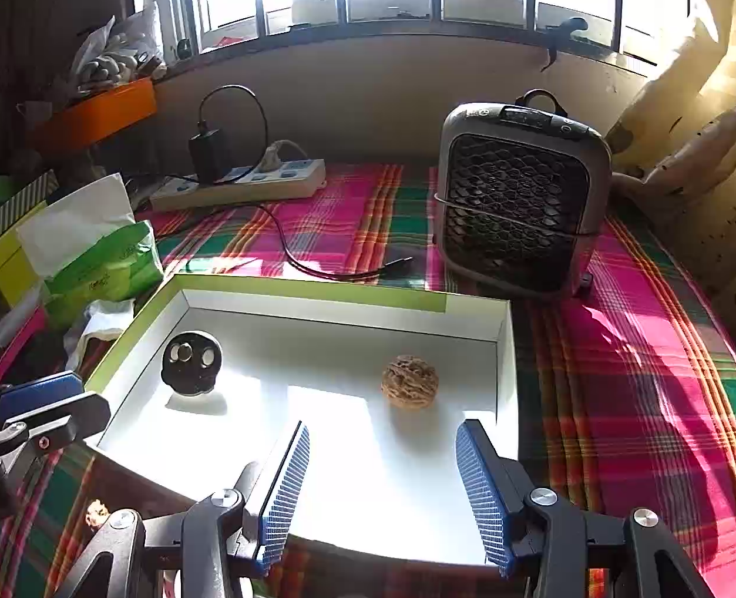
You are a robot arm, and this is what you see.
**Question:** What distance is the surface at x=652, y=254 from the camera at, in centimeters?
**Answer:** 30.6 centimeters.

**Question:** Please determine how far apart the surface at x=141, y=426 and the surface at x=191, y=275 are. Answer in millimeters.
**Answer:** 114 millimeters.

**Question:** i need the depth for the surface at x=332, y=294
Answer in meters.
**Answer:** 0.226 meters.

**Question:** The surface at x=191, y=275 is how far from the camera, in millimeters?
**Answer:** 246 millimeters.

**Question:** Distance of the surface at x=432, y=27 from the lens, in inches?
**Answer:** 16.1 inches.

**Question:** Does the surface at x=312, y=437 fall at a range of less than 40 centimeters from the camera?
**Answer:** Yes.

